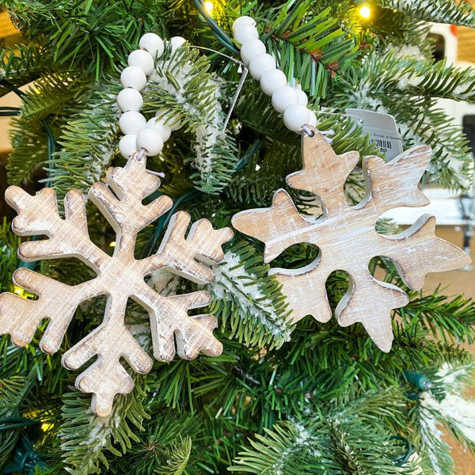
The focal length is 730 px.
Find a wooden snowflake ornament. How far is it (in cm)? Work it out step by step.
Location: (351, 236)
Edge pixels: (278, 191), (423, 283)
Apparent span = sqrt((423 - 278)^2 + (283 - 191)^2) = 172 px
Physical span: about 9.6 cm
Distance from the camera = focal length * physical span / apparent span = 730 * 9.6 / 172 = 40.7 cm
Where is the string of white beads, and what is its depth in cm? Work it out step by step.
Location: (134, 100)
Edge pixels: (134, 152), (149, 33)
Apparent span = sqrt((149 - 134)^2 + (152 - 33)^2) = 120 px
Physical span: about 6.6 cm
Distance from the camera = focal length * physical span / apparent span = 730 * 6.6 / 120 = 40.1 cm
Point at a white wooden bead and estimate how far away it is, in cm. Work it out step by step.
Location: (284, 98)
Edge pixels: (273, 107), (294, 89)
Apparent span = sqrt((294 - 273)^2 + (107 - 89)^2) = 28 px
Physical span: about 1.5 cm
Distance from the camera = focal length * physical span / apparent span = 730 * 1.5 / 28 = 39.1 cm
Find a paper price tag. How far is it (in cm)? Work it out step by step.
Location: (379, 131)
Edge pixels: (347, 108), (401, 152)
Apparent span = sqrt((401 - 347)^2 + (152 - 108)^2) = 70 px
Physical span: about 4.4 cm
Distance from the camera = focal length * physical span / apparent span = 730 * 4.4 / 70 = 45.9 cm
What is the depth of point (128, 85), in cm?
40.7
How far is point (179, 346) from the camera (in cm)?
38.7
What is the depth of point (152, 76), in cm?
41.6
